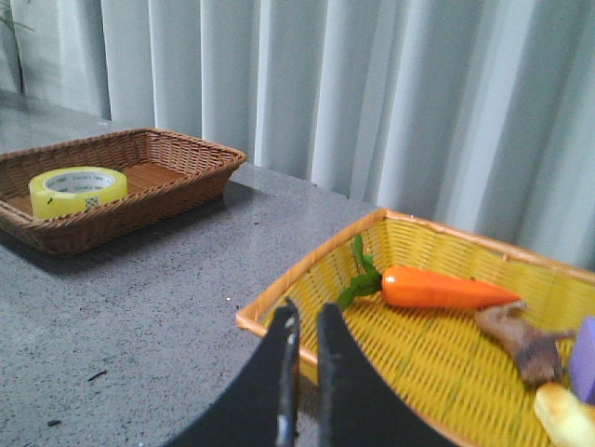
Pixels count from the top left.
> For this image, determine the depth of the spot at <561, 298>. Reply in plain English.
Somewhere near 0.46 m.
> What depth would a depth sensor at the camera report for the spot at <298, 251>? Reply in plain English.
I'd estimate 0.59 m.
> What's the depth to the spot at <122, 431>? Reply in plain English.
I'd say 0.33 m.
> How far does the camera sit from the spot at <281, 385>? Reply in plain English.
About 0.08 m.
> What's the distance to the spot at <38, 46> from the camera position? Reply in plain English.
About 1.11 m from the camera.
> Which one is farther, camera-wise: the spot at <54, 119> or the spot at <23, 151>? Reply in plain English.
The spot at <54, 119> is the more distant one.
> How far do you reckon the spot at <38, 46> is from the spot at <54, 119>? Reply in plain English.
~0.22 m
